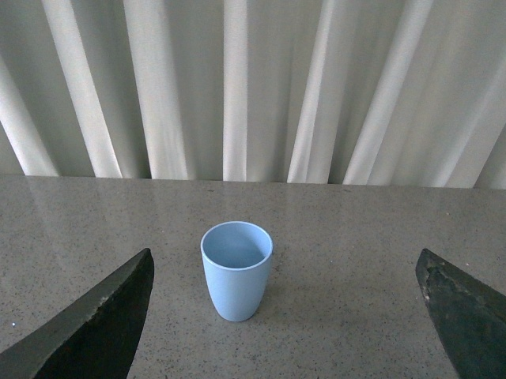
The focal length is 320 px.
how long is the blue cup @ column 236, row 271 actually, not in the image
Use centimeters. 11.9
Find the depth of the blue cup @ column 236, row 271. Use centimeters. 31.1
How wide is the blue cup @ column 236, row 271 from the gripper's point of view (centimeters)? 7.0
